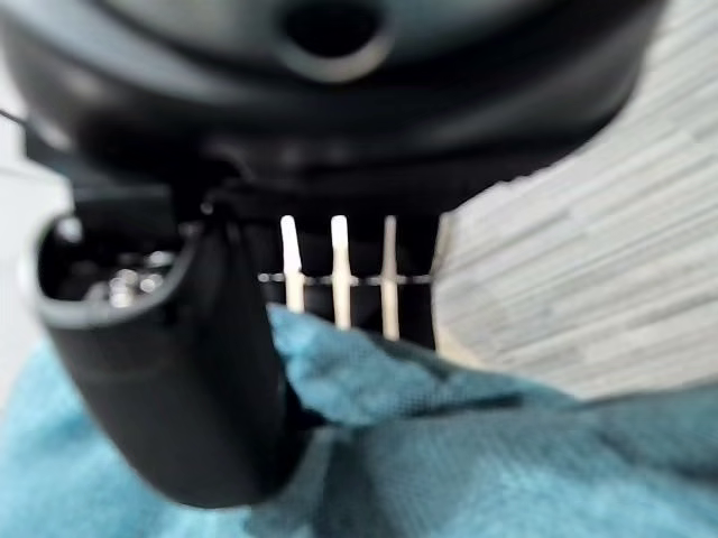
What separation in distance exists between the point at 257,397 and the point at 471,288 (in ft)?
2.664

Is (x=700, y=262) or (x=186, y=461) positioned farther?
(x=700, y=262)

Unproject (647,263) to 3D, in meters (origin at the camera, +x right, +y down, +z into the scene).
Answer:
(0.529, -0.031, 0.618)

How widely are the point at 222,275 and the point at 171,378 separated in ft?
0.068

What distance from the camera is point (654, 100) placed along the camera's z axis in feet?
2.327

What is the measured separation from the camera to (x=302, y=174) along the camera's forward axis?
6.0 centimetres

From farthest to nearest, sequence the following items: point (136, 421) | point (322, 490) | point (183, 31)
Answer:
point (322, 490)
point (136, 421)
point (183, 31)

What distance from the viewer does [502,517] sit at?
7.1 centimetres

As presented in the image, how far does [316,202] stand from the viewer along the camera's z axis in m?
0.072

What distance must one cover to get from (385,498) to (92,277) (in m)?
0.082

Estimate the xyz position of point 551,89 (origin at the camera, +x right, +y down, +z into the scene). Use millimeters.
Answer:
(28, -28, 50)

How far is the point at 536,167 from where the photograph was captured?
0.212 ft

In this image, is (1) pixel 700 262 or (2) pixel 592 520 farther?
(1) pixel 700 262

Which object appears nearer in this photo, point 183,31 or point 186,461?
point 183,31

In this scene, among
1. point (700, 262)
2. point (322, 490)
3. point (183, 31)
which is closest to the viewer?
point (183, 31)

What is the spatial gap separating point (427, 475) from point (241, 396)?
0.162 feet

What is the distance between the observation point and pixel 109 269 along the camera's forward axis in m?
0.061

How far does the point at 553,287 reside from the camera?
715 mm

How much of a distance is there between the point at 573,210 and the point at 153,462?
2.849ft

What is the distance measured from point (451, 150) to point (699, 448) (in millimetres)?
62

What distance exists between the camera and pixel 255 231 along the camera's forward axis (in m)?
0.112

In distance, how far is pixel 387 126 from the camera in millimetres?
52

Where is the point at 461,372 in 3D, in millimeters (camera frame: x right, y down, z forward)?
(29, 26, 95)
